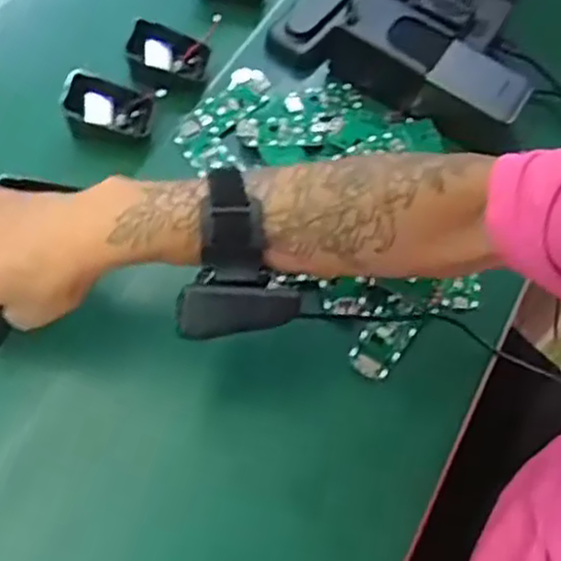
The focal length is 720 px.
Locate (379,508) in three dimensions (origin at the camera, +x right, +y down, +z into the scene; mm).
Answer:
(68, 156, 507)

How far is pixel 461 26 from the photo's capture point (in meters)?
0.59

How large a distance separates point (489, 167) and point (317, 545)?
0.28 m

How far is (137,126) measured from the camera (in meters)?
0.57

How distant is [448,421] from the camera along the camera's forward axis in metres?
0.51

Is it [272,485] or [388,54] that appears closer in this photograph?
[272,485]

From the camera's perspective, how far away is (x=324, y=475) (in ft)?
1.67

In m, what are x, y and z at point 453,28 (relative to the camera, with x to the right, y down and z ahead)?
(0.144, -0.209, 0.589)

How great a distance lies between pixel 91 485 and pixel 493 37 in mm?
474

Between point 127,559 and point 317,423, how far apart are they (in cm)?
15.6

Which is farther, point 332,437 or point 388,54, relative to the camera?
point 388,54

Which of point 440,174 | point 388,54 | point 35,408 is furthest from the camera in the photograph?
point 388,54

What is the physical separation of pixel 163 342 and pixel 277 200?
0.485 feet

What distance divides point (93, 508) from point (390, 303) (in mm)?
247

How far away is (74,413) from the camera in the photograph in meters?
0.49

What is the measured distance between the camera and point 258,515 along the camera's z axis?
20.05 inches

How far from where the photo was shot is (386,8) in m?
0.58

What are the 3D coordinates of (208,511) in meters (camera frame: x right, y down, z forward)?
(-0.049, 0.158, 0.507)

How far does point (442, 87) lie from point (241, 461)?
325 millimetres

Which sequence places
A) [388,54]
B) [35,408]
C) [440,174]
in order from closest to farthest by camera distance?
1. [440,174]
2. [35,408]
3. [388,54]

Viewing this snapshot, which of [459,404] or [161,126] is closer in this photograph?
[459,404]

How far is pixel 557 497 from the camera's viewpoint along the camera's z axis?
50.8 cm

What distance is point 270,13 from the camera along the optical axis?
0.65m
